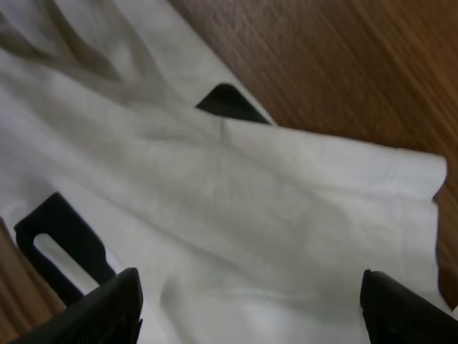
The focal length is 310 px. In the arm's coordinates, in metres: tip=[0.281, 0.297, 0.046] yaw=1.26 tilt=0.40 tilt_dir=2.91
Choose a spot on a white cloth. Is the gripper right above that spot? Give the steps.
White cloth: pixel (252, 211)
Where the gripper would land: (262, 242)
Offset right in the picture ~ -0.006 m
Offset up in the picture ~ 0.014 m
Picture right, in the arm's axes = (cos(yaw), sin(yaw)) = (cos(1.26), sin(1.26)) = (0.306, 0.952)
Picture up, in the arm's axes = (-sin(yaw), cos(yaw)) = (-0.952, 0.306)
Move = offset right * picture right + offset up * picture up = -0.006 * (0.306, 0.952) + 0.014 * (-0.952, 0.306) = (-0.015, -0.001) m
New position = tip + move = (0.281, 0.297) + (-0.015, -0.001) = (0.266, 0.296) m
Distance to move = sqrt((-0.015)**2 + (-0.001)**2) = 0.015 m
Lined up (within 0.02 m)? 0.015 < 0.02, so yes
